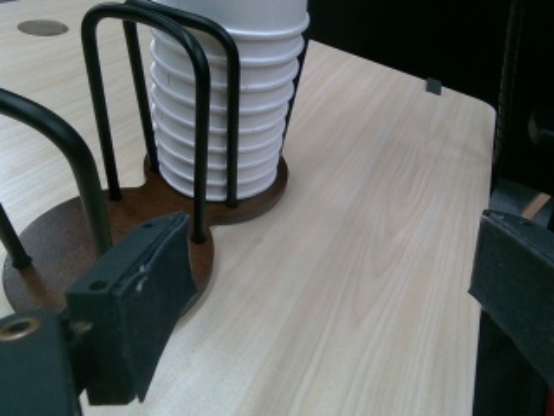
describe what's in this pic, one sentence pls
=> A stack of white ribbed cups stands in a holder with a dark brown base and black wire rails on a light wood-grain table, with dark gripper jaws at either side of the view.
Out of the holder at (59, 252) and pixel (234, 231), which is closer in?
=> the holder at (59, 252)
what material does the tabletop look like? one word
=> Wood
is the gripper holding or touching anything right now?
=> Nothing between the jaws
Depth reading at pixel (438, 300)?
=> approximately 24.2cm
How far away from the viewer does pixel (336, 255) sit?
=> approximately 25.7cm
